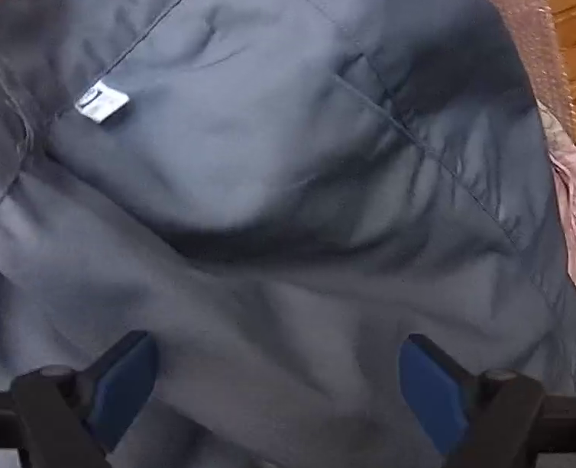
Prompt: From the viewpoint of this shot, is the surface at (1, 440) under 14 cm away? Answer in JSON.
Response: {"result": true}

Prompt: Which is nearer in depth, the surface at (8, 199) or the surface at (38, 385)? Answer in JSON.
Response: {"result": "surface at (38, 385)"}

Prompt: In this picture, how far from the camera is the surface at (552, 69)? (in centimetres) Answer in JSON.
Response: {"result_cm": 56.9}

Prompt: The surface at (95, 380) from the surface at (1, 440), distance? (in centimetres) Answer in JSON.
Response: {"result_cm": 2.3}

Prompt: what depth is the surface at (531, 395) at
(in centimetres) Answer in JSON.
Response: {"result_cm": 9.0}

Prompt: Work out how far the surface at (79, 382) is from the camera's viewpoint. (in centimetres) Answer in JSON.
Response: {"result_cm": 10.0}

